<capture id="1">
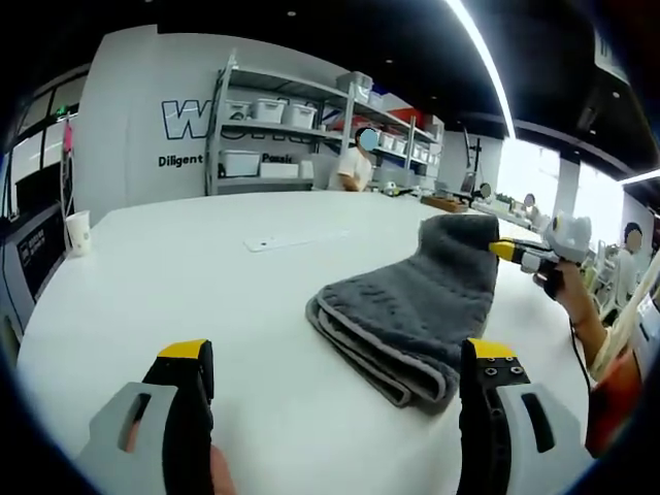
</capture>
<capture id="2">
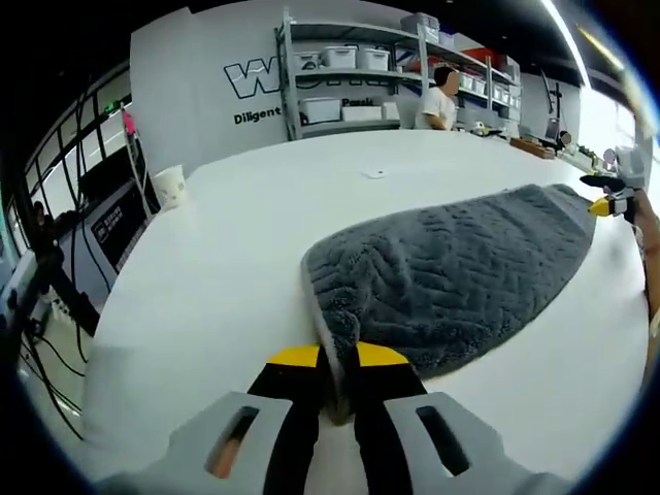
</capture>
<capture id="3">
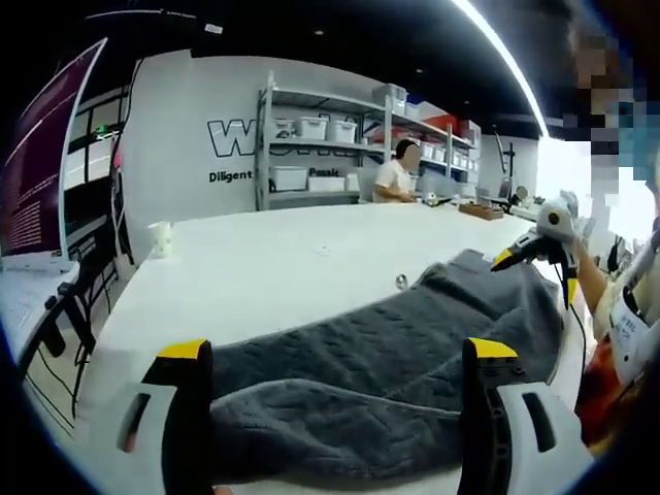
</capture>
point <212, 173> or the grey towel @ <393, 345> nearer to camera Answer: The grey towel @ <393, 345>
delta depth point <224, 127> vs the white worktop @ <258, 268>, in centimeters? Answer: About 166.0 cm
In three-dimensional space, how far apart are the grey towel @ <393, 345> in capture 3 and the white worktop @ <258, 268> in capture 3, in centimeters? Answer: About 30.6 cm
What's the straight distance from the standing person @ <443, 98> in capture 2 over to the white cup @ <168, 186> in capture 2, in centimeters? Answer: About 203.4 cm
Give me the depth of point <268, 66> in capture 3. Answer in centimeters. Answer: About 203.4 cm
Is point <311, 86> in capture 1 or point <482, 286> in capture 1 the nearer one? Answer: Point <482, 286> in capture 1
